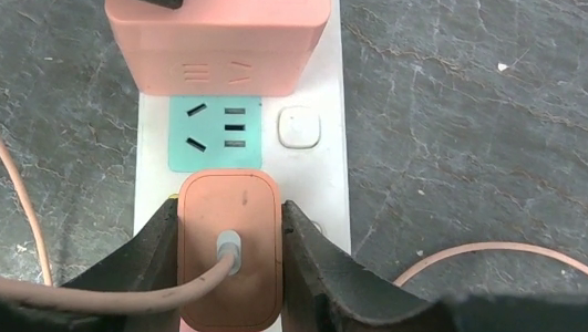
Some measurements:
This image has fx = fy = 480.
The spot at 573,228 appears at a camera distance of 23 centimeters.
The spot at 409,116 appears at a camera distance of 22 centimeters.
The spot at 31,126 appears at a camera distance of 19 centimeters.
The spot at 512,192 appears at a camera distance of 22 centimeters.
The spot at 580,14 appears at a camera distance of 25 centimeters.
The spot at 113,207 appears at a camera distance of 19 centimeters.
